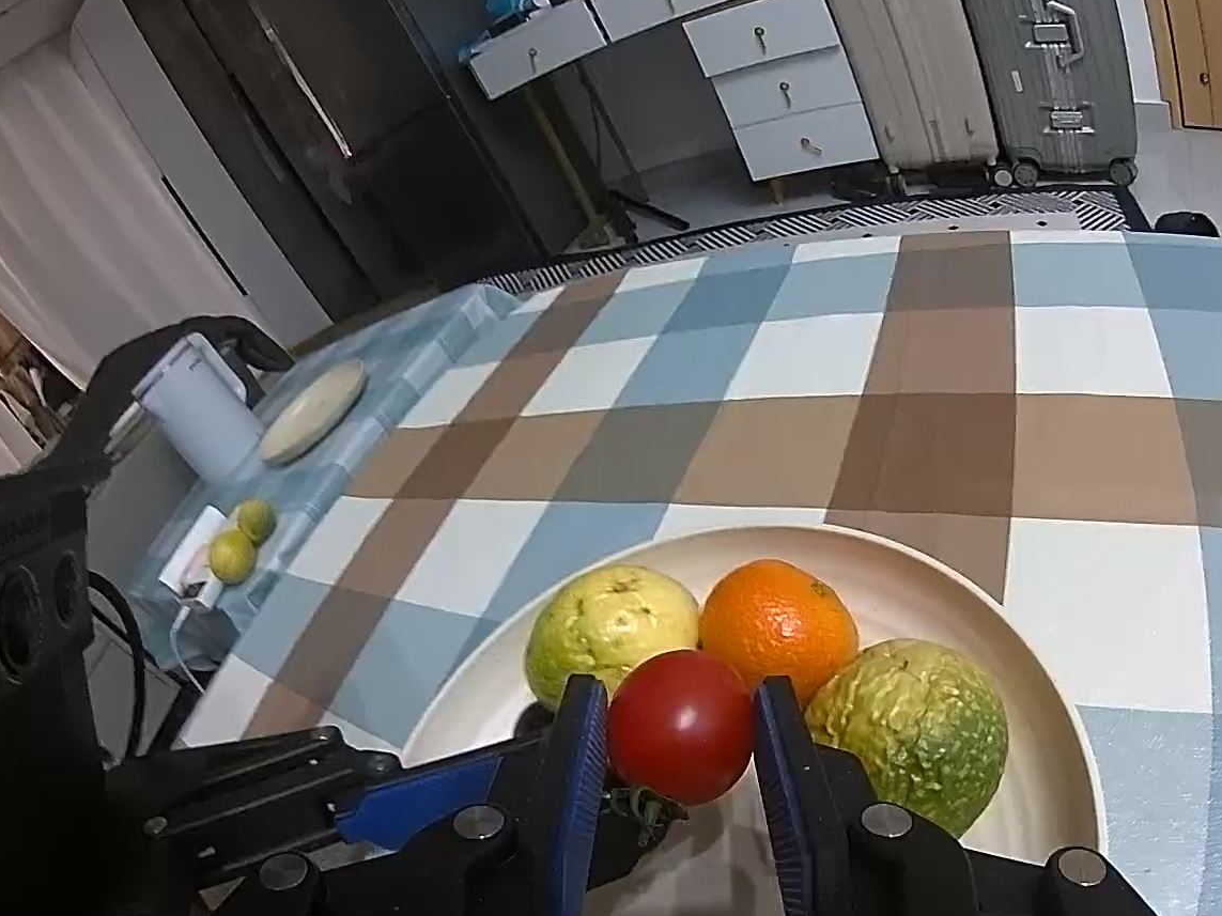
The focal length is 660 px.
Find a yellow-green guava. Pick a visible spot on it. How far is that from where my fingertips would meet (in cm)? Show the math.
Where the fingertips would meet: at (682, 719), depth ≈ 12.9 cm
Yellow-green guava: at (608, 627), depth ≈ 17.5 cm
Forward = object depth − fingertip depth = 17.5 − 12.9 = 4.6 cm
Right of the fingertips ≈ -1.9 cm
Down from the fingertips ≈ -1.2 cm
Distance = √(forward² + right² + down²) = √(4.6² + (-1.9)² + (-1.2)²) = 5.1 cm
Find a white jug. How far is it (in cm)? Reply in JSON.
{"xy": [191, 408], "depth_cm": 87.1}
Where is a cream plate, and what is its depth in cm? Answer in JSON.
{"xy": [1042, 686], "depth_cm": 13.7}
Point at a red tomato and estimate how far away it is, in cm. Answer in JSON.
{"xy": [678, 741], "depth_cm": 11.8}
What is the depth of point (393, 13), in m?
1.40
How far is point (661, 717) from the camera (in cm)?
12.1
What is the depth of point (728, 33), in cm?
129.8
